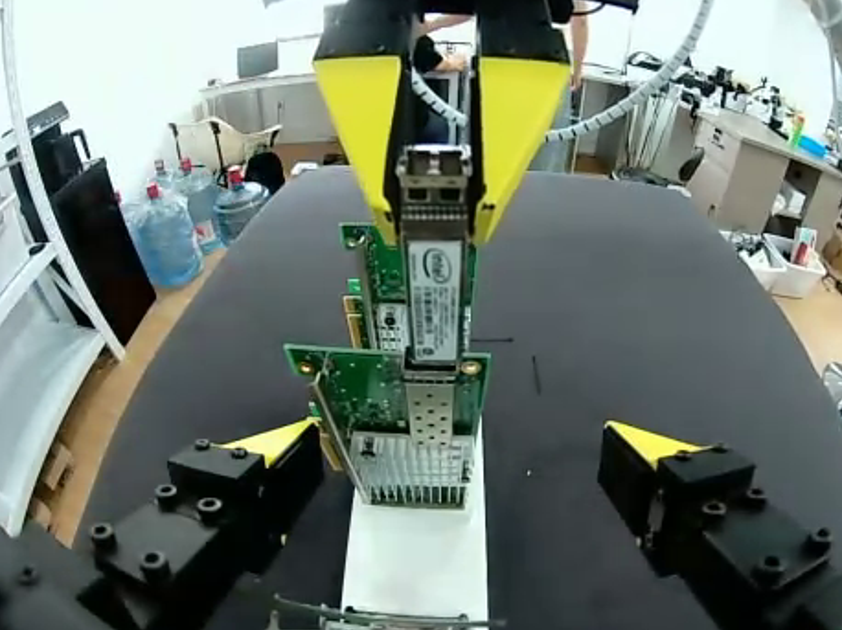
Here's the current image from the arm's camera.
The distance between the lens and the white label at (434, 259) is 10 centimeters.
